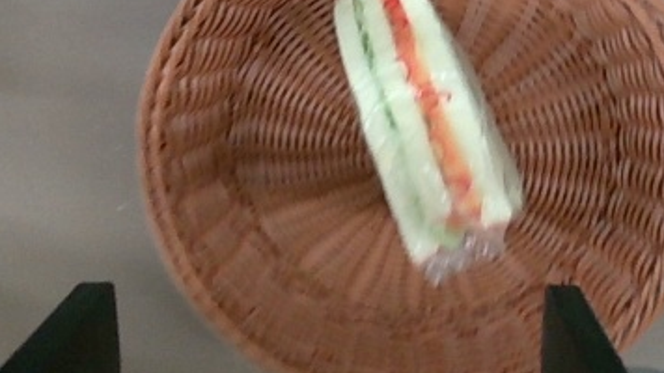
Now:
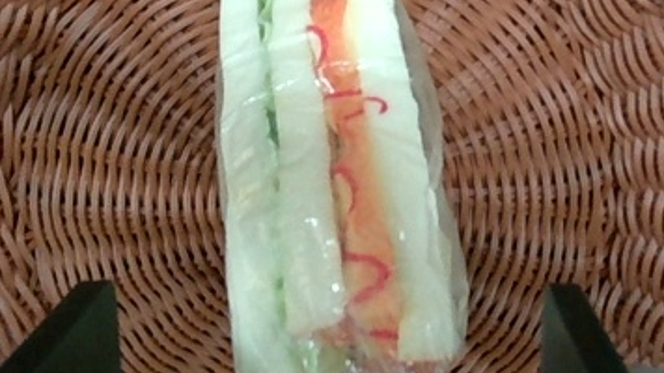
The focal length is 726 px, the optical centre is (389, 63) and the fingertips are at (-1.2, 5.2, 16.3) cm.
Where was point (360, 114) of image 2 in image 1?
[437, 104]
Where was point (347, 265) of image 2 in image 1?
[448, 185]
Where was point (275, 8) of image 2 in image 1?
[373, 49]
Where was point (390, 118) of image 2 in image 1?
[454, 103]
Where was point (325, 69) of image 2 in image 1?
[412, 82]
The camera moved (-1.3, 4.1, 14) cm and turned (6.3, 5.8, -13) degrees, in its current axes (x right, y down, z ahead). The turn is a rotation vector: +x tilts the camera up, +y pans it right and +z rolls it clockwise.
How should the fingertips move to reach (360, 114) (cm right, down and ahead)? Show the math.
Same point in image 1: (437, 104)
Lens distortion: small
Corrected for the turn = (437, 104) rotated by (-6.3, -5.8, 13) degrees = (344, 186)
Parallax in y = 186 - 114 = 72 px
Pixels from centre = 186 - 63 = 123 px
Depth = (focal length · move down - pixels from centre · move ahead) / parallax = (726 · 4.1 - 123 · 14) / 72 = (2976.6 - 1722) / 72 = 1254.6 / 72 = 17.4 cm
Right of the camera = (x - centre x) · depth / focal length = (360 - 389) · 17.4 / 726 = -0.7 cm
Down from the camera = (y - centre y) · depth / focal length = (114 - 63) · 17.4 / 726 = 1.2 cm
From the fingertips = (right, down, depth) - fingertips = (-0.7, 1.2, 17.4) - (-1.2, 5.2, 16.3) = (0.5, -4.0, 1.1) cm
Between the fingers? no
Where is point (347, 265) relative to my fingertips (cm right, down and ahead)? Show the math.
Same point in image 1: (448, 185)
Lens distortion: small, but the point shifts too little to triangulate reliably
Depth by eye ≈ 15.5 cm
Right of the camera = (x - centre x) · depth / focal length = (347 - 389) · 15.5 / 726 = -0.9 cm
Down from the camera = (y - centre y) · depth / focal length = (265 - 63) · 15.5 / 726 = 4.3 cm
From the fingertips = (right, down, depth) - fingertips = (-0.9, 4.3, 15.5) - (-1.2, 5.2, 16.3) = (0.3, -0.9, -0.8) cm
Between the fingers? maybe
